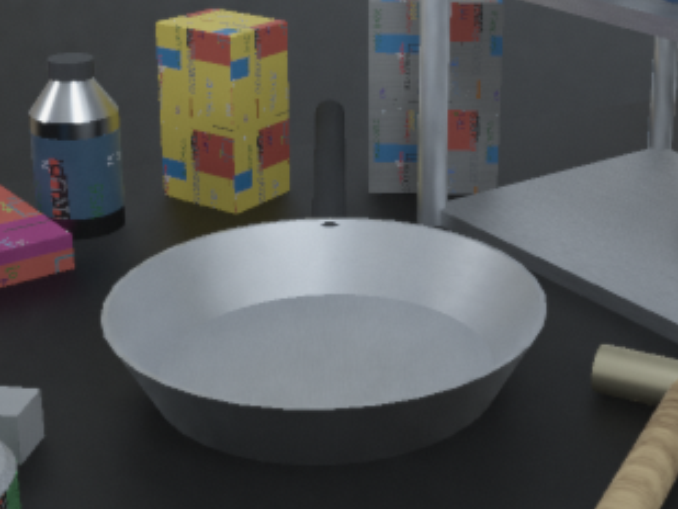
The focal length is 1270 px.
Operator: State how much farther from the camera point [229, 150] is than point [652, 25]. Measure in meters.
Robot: around 0.228 m
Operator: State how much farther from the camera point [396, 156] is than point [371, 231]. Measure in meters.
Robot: around 0.161 m
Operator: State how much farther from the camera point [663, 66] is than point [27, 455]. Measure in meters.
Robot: around 0.361 m
